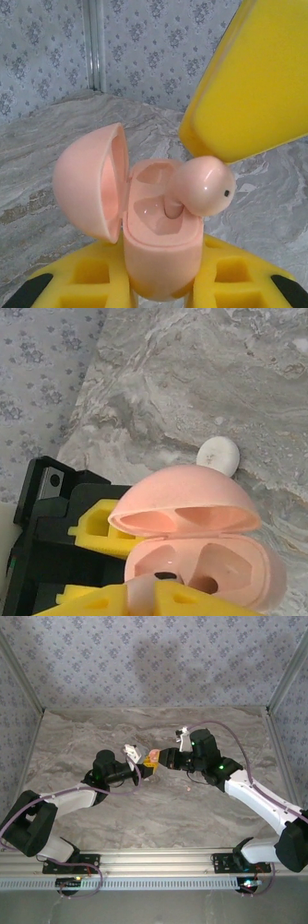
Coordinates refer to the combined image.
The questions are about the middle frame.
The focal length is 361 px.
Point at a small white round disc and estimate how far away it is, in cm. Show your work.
Position in the image: (218, 454)
Edges: (201, 446), (239, 461)
Size in pixels = √((239 − 201)² + (461 − 446)²) = 41 px
Actual size ≈ 4.4 cm
Distance = focal length × actual size ÷ size in pixels = 361 × 4.4 ÷ 41 = 38.7 cm
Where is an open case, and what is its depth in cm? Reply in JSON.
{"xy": [210, 555], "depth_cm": 10.5}
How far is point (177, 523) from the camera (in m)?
0.107
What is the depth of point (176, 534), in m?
0.111
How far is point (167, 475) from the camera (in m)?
0.107
